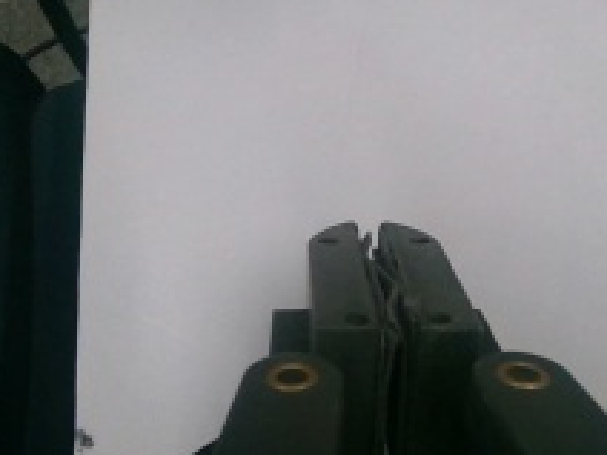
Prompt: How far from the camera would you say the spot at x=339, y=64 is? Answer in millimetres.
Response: 145 mm.

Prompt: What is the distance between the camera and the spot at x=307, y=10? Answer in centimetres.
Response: 15.5 cm.

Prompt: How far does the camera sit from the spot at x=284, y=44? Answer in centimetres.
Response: 14.9 cm.

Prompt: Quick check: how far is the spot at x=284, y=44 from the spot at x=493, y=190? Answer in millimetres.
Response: 61 mm.

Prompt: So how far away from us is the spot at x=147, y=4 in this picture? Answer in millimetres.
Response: 157 mm.

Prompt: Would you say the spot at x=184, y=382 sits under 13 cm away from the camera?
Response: Yes.

